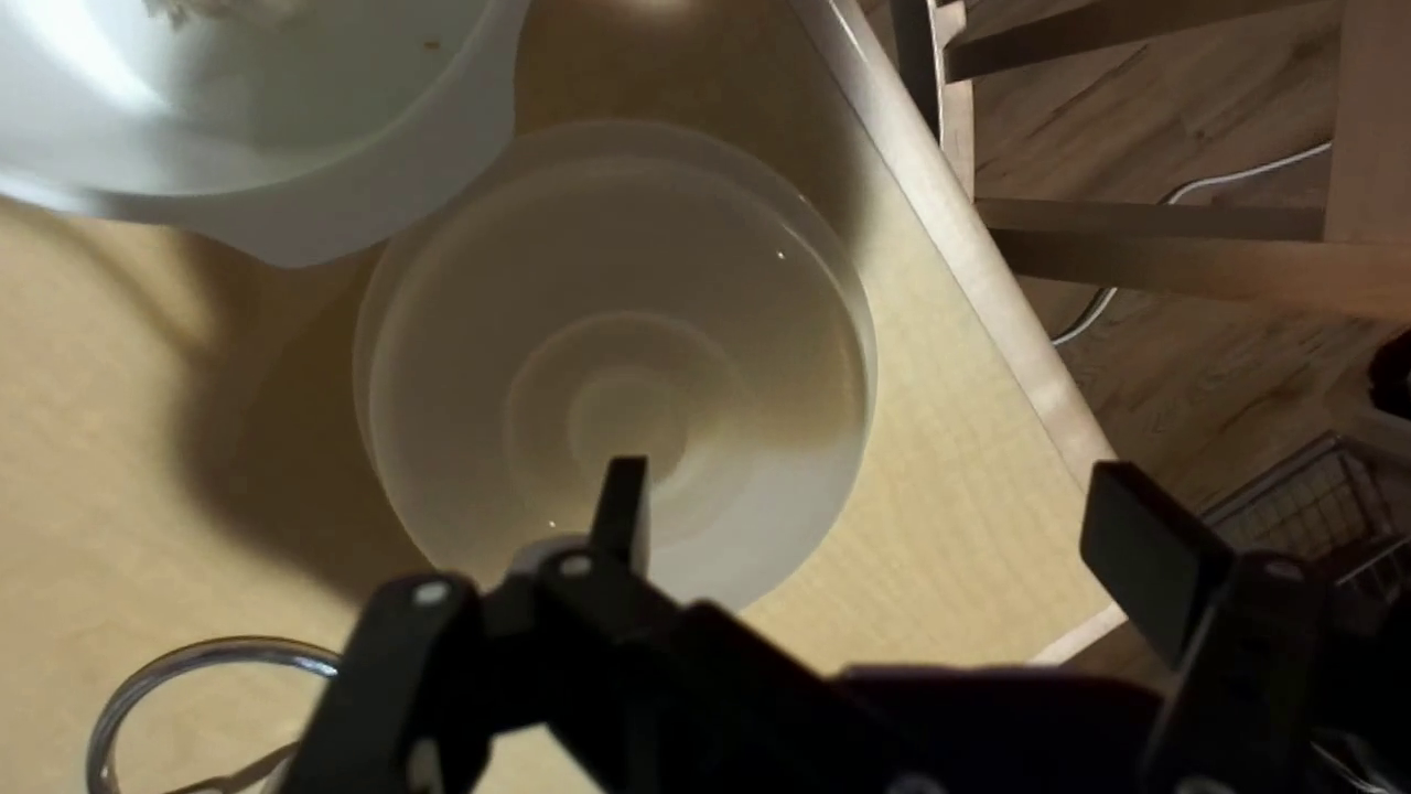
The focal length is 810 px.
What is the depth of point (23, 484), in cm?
30.3
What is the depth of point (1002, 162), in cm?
112.5
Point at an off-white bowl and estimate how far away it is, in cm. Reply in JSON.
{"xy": [614, 312], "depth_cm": 28.6}
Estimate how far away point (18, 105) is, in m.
0.223
